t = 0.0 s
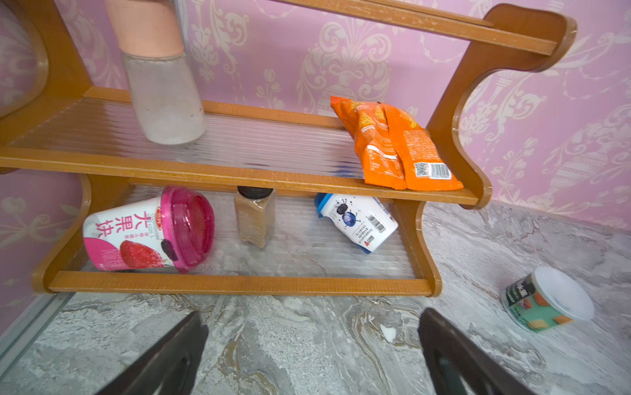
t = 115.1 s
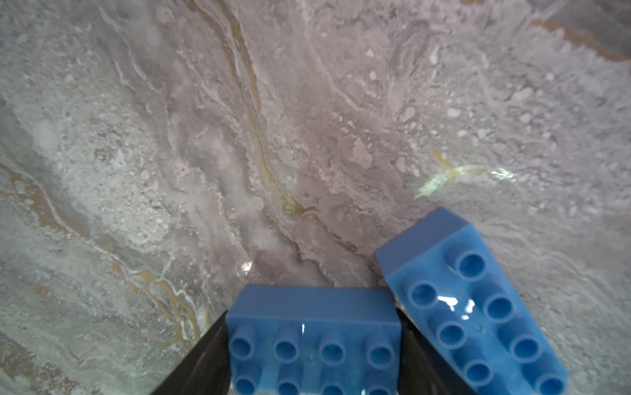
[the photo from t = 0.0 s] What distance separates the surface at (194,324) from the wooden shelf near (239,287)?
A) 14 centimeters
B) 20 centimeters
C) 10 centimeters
B
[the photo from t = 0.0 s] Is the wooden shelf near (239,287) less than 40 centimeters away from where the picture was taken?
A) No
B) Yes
B
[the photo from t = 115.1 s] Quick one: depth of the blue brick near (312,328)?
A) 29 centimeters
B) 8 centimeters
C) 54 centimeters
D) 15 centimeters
B
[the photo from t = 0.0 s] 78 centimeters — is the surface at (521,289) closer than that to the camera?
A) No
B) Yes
B
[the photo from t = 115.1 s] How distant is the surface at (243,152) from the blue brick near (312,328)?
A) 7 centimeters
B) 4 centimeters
A
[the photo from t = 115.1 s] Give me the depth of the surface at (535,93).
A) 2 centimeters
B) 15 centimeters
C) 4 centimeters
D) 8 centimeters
D
